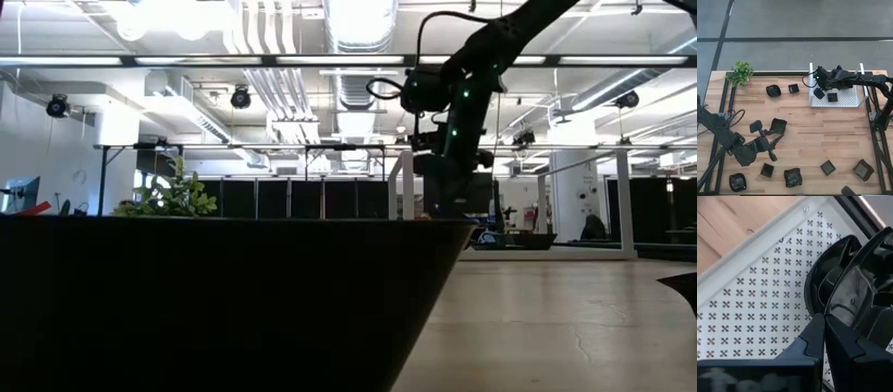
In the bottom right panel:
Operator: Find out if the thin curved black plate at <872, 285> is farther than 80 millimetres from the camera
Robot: yep
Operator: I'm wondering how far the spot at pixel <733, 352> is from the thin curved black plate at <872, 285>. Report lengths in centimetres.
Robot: 14.0
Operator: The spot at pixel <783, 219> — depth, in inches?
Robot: 7.3
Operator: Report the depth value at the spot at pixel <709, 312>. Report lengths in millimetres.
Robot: 170
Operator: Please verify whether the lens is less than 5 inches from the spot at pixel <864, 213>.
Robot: nope
